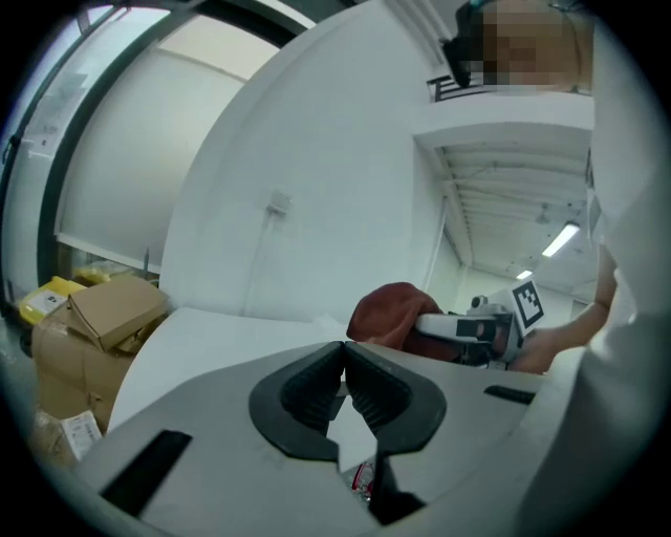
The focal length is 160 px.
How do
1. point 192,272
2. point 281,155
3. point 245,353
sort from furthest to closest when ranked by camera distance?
1. point 281,155
2. point 192,272
3. point 245,353

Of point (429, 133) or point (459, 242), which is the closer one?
point (429, 133)

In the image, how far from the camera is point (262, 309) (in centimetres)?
67.4

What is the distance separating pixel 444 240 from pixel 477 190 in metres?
1.254

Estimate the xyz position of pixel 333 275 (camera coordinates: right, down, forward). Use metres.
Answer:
(-0.021, 0.050, 0.901)

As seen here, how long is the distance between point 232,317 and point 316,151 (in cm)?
83.4

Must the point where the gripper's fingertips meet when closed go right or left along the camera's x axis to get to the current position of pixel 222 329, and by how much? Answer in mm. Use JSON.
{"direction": "left", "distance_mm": 398}

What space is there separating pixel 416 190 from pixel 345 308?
1.287 meters

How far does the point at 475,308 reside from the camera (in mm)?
192

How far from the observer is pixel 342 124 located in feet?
2.314

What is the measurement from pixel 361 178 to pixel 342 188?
0.171 metres

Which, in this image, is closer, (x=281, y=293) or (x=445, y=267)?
(x=281, y=293)

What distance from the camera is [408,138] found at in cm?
111.9

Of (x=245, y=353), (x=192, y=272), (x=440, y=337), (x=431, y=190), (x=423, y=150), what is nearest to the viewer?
(x=440, y=337)

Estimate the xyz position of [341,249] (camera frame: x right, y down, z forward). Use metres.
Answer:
(0.021, -0.100, 0.896)

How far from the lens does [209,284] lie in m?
0.514

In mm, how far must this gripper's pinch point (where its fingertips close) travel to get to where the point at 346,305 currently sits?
938

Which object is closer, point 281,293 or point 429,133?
point 281,293

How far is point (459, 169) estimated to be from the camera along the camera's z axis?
1.574 m

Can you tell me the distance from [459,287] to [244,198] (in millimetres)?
6691

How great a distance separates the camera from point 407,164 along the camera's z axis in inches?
46.12

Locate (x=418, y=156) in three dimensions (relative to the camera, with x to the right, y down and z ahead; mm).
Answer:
(809, -1096, 1290)

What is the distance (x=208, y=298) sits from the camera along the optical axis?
51.8cm

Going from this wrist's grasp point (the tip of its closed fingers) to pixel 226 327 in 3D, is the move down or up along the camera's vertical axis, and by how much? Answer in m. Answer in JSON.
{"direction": "down", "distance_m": 0.162}

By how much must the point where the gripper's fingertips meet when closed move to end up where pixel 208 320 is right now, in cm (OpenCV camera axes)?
(-47.1, 14.0, 34.8)

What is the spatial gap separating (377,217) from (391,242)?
0.907ft

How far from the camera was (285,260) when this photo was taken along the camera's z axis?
702mm
